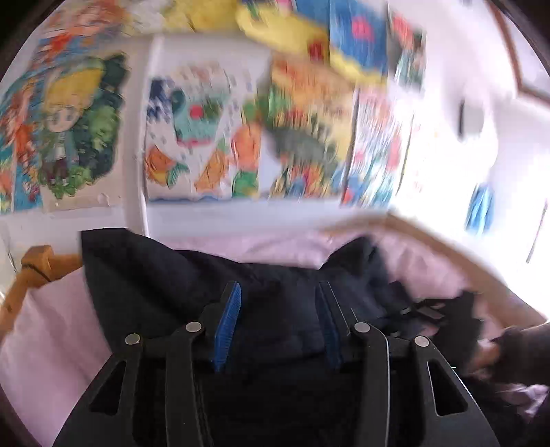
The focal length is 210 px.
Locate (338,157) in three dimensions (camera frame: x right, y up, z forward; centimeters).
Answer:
(16.5, 20.7, 54.1)

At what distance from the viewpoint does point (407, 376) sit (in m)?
0.052

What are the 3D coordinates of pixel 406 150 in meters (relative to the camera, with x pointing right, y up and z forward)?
(0.477, 0.307, 0.639)

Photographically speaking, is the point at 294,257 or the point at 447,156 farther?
the point at 447,156

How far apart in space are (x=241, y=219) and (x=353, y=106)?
438 mm

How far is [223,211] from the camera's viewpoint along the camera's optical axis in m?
0.482

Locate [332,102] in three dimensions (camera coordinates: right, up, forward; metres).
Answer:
(0.140, 0.338, 0.460)

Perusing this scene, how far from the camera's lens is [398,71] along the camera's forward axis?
0.477m

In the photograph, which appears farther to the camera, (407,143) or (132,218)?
(407,143)

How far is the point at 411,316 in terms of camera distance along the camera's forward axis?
8.99 inches

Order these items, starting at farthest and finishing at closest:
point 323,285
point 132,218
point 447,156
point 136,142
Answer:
point 447,156
point 132,218
point 136,142
point 323,285

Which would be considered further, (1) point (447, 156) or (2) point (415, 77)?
(1) point (447, 156)

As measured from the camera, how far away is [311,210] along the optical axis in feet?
1.917

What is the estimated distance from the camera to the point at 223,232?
505 mm

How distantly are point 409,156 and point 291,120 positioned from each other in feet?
1.691

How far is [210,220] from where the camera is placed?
0.479 m

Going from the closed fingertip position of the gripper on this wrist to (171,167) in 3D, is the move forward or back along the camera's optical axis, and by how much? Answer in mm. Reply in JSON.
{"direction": "forward", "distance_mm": 248}

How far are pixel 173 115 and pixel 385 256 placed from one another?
574 mm

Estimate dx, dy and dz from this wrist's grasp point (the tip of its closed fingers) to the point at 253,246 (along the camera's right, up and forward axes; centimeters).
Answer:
(-5.1, 0.7, 29.8)

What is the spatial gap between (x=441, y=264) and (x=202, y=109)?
671 mm

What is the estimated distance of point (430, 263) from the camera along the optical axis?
423 mm

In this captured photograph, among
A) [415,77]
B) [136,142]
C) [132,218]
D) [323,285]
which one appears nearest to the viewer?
[323,285]

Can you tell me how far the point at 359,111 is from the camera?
0.500 metres

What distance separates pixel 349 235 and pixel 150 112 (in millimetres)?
576

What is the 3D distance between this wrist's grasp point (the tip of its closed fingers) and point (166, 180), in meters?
0.375

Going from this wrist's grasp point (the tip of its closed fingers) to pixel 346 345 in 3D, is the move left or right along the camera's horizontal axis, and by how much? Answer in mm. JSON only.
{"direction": "right", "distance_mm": 26}

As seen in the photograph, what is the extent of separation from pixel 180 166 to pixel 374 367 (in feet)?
1.462
